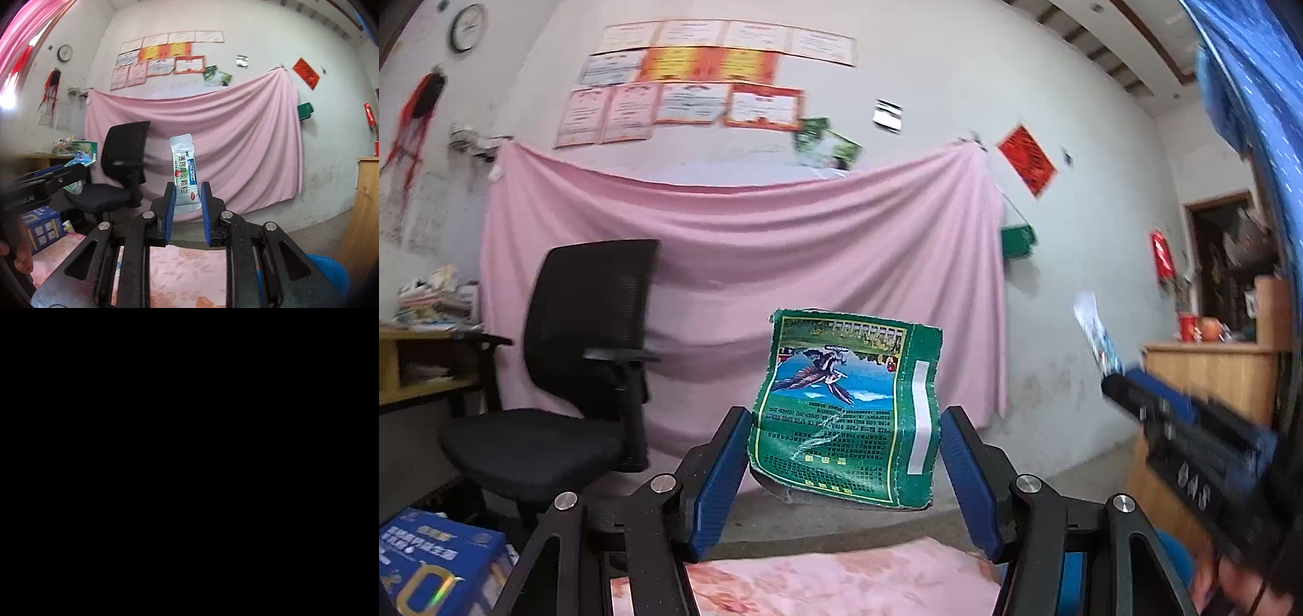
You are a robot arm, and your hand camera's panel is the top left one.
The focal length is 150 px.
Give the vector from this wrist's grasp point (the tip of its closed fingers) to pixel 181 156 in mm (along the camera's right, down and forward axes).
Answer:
(-7, -31, 14)

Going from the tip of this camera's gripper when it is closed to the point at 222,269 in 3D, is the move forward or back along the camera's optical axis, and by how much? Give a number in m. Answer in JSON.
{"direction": "forward", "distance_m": 0.099}

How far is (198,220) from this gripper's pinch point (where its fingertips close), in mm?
1013

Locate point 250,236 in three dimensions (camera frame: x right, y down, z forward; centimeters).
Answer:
(3.4, 4.6, 6.2)

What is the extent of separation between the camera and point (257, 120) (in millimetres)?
1016

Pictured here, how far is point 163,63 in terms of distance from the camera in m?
1.183

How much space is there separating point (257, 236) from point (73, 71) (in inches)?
73.34

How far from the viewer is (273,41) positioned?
1.051 metres

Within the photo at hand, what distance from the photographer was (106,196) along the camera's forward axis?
26.79 inches

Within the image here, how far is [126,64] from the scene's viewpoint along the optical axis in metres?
1.237

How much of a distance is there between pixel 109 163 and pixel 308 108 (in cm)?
164.9

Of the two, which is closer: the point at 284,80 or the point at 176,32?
the point at 284,80

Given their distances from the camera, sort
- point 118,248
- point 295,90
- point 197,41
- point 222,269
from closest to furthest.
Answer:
point 118,248
point 222,269
point 295,90
point 197,41

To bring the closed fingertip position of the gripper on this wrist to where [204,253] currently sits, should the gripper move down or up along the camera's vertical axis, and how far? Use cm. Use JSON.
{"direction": "down", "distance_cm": 22.7}

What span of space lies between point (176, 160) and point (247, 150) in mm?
990

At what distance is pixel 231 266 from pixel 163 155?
1046mm

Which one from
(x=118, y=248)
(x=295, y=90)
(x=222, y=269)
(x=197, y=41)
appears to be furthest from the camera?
(x=197, y=41)

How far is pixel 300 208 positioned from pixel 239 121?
996 millimetres

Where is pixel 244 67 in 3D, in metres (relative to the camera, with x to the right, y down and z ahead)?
(0.521, -0.745, 1.086)

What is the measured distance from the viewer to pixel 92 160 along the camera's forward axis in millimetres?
155

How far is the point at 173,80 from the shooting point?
1.159 meters

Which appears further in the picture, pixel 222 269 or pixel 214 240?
pixel 222 269

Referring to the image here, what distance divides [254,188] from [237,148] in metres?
0.325

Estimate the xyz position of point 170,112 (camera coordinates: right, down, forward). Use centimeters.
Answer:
(-12.8, -29.2, 107.5)

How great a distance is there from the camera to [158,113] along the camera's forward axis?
1082 mm

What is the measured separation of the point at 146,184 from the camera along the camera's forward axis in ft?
3.494

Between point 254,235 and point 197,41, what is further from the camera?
point 197,41
